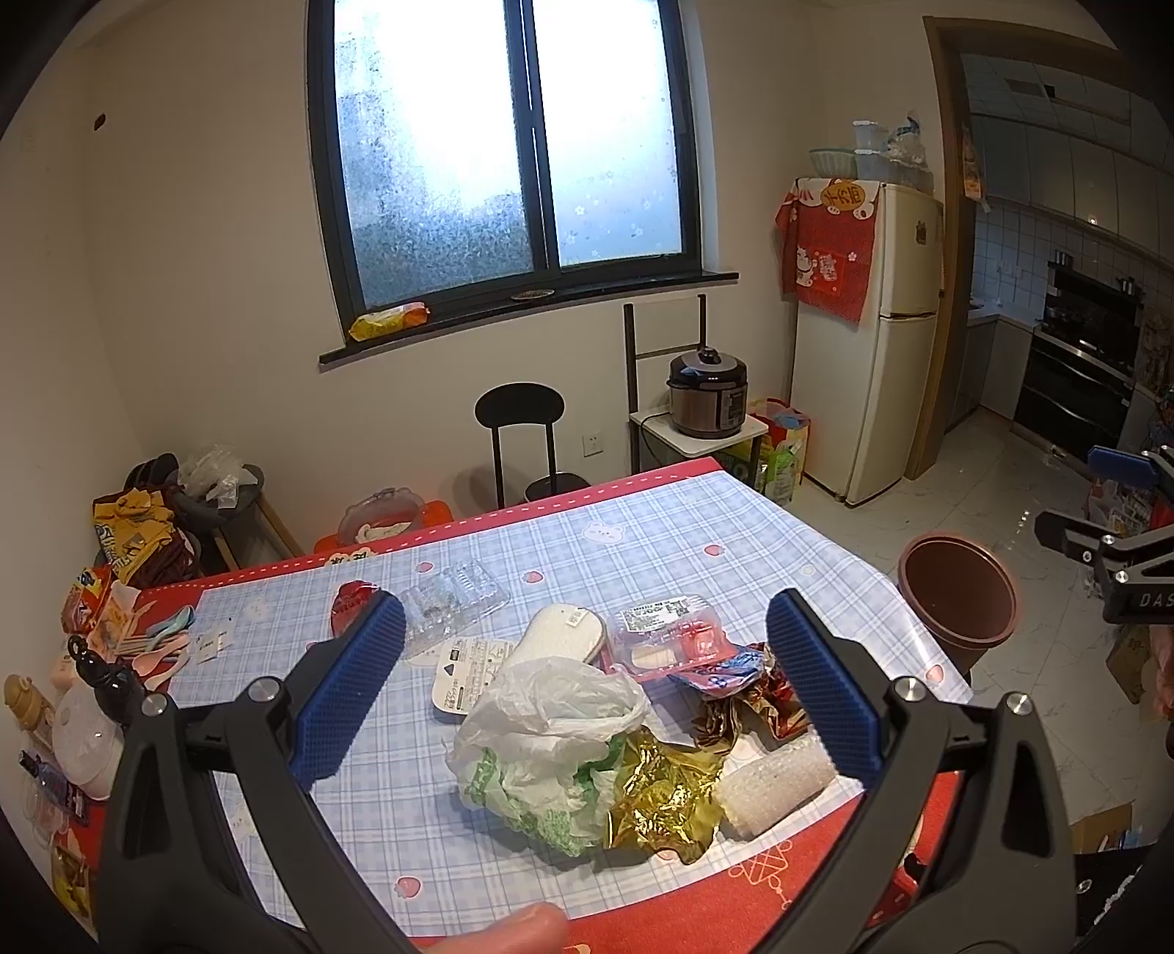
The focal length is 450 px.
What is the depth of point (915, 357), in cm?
149.6
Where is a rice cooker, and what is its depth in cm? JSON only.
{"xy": [709, 393], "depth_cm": 143.4}
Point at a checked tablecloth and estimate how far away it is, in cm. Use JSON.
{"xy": [646, 544], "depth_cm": 68.9}
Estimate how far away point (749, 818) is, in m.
0.296
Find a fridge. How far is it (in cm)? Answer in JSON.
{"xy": [866, 338], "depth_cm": 143.9}
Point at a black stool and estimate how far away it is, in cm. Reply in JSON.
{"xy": [521, 403], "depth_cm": 121.9}
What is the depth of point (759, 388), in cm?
203.7
